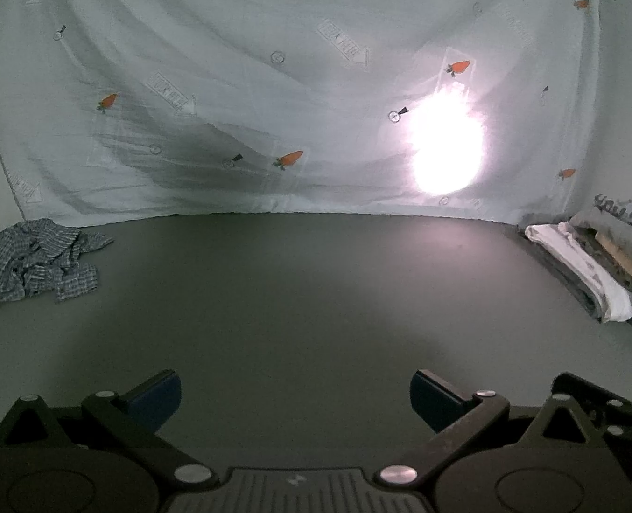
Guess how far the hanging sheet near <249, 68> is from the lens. 72.4 centimetres
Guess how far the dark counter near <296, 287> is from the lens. 62.6 centimetres
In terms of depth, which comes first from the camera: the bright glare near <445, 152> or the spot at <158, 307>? the spot at <158, 307>
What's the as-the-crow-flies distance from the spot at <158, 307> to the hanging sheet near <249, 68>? 55.9 centimetres
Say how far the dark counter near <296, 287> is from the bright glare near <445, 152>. 55.1 centimetres
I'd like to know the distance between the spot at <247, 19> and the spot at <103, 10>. 35.7 centimetres
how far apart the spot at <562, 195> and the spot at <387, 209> 60.9 centimetres
